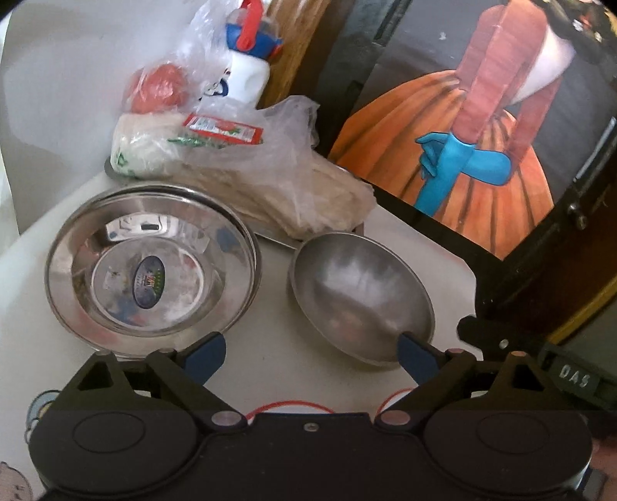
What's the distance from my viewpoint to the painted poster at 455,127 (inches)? 22.0 inches
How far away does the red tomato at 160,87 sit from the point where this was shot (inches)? 9.3 inches
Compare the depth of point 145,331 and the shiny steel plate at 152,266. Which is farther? the shiny steel plate at 152,266
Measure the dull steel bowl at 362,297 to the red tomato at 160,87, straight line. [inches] 11.5 inches
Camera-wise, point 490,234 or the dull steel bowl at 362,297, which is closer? the dull steel bowl at 362,297
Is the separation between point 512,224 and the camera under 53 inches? yes
